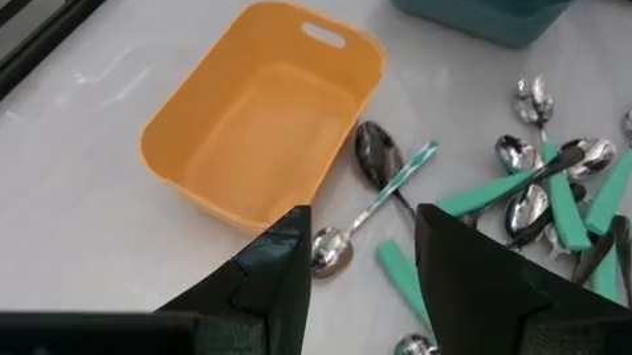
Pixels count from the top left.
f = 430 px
To shove the teal handle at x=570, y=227 toward the middle of the image, which side of it do you press on, right or left?
Right
If you had to point to where the teal handle isn't, would you point right or left of centre?
Left
